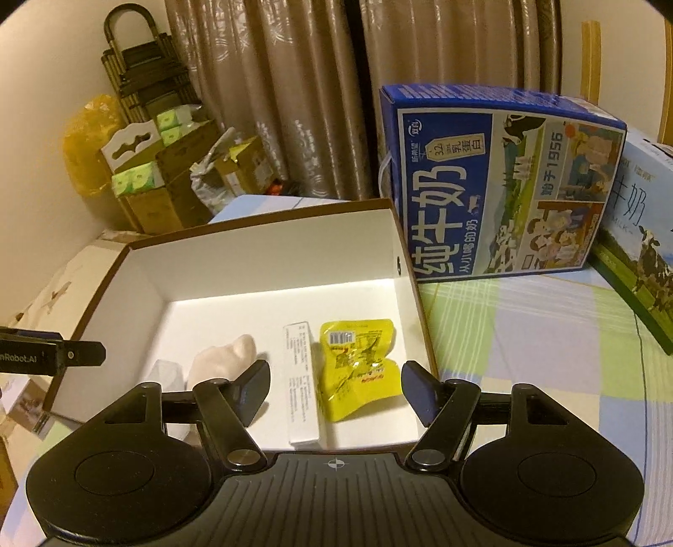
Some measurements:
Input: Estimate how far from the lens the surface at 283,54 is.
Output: 1.142m
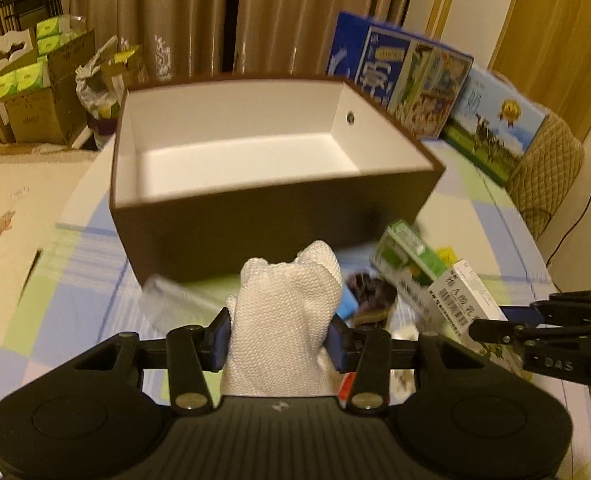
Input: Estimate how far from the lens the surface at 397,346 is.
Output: 0.097m
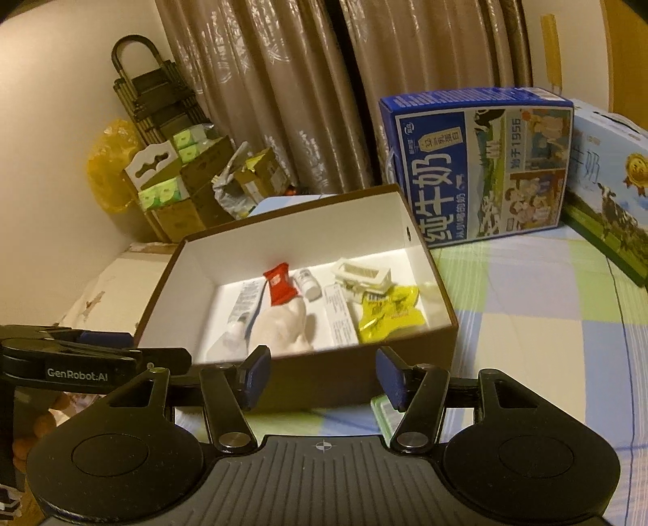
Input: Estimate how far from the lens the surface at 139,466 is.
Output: 0.043m
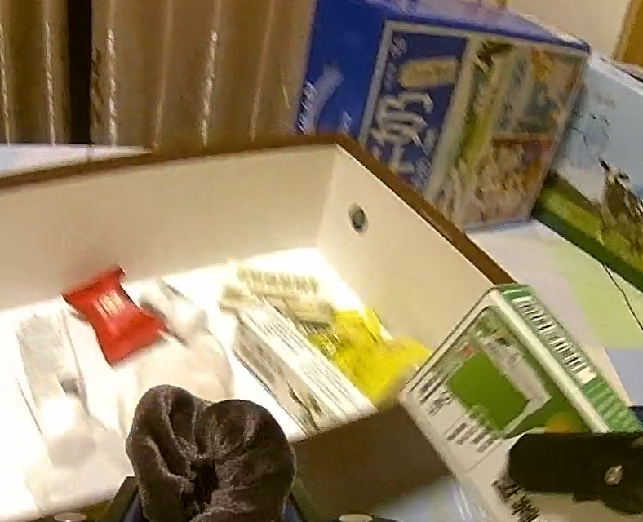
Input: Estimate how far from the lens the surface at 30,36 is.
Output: 1.315m
